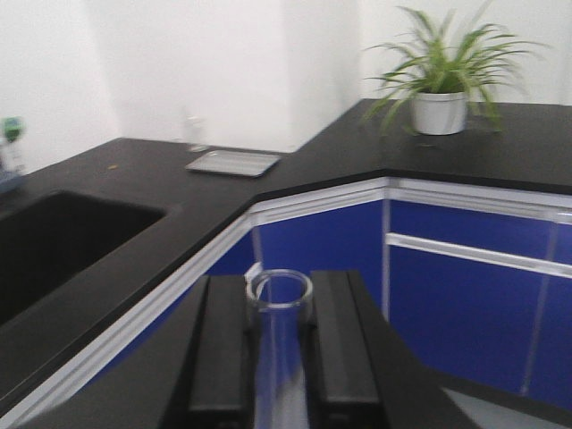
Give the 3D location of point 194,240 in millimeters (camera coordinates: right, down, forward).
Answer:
(-163, 89, 880)

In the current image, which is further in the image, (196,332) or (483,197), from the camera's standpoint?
(483,197)

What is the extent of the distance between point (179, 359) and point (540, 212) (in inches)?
44.98

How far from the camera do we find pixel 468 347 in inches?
50.74

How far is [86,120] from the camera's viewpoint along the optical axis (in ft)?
4.855

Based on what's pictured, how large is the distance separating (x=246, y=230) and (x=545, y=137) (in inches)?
34.54

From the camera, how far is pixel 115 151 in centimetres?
145.7

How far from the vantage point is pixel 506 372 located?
1.265 metres

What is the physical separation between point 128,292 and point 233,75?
0.754 m

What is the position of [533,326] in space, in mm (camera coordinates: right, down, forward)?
(675, 341, 1164)

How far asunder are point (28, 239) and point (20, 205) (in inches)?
3.47

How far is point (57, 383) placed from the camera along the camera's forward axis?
2.090 ft

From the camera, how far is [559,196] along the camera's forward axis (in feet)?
3.220

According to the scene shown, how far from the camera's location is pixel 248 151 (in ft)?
4.379

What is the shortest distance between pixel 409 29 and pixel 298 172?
2.868ft

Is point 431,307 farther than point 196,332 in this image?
Yes

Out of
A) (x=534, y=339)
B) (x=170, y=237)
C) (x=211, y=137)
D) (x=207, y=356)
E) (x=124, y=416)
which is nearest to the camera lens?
(x=124, y=416)

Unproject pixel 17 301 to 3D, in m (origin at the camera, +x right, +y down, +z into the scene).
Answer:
(-0.646, 0.263, 1.110)

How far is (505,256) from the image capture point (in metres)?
1.118

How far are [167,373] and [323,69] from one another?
144.0 centimetres

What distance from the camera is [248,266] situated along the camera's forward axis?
1.127 m

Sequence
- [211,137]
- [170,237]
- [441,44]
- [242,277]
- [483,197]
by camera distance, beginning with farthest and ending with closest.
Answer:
[211,137], [441,44], [483,197], [170,237], [242,277]
